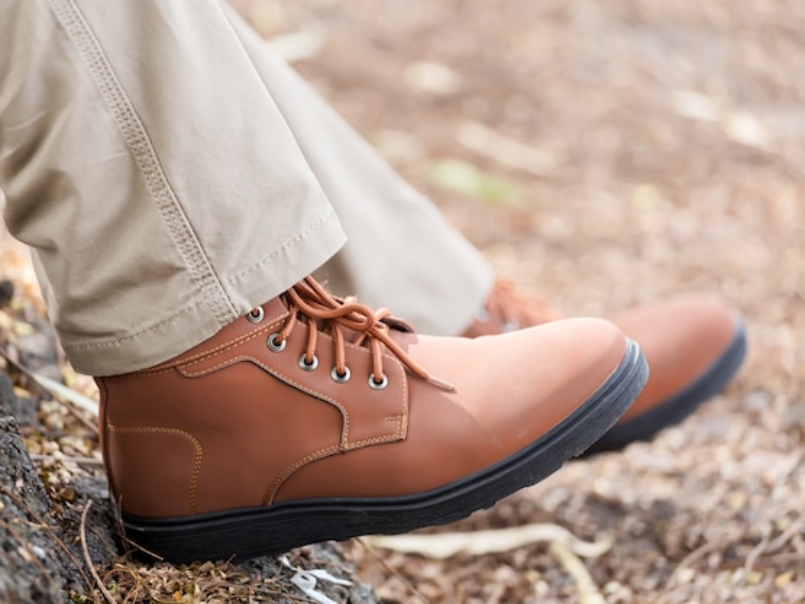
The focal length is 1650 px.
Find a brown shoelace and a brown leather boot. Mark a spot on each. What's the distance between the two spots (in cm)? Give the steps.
Brown shoelace: at (342, 325), depth ≈ 88.3 cm
Brown leather boot: at (349, 426), depth ≈ 86.8 cm
Difference across the image ≈ 5.3 cm
Depth difference = 88.3 - 86.8 = 1.5 cm
Distance = √(difference across the image² + depth difference²) = √(5.3² + 1.5²) = 5.5 cm
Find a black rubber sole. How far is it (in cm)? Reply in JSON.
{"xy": [387, 510], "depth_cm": 87.3}
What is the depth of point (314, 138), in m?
1.071
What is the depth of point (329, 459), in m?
0.868
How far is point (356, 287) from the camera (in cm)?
107.3
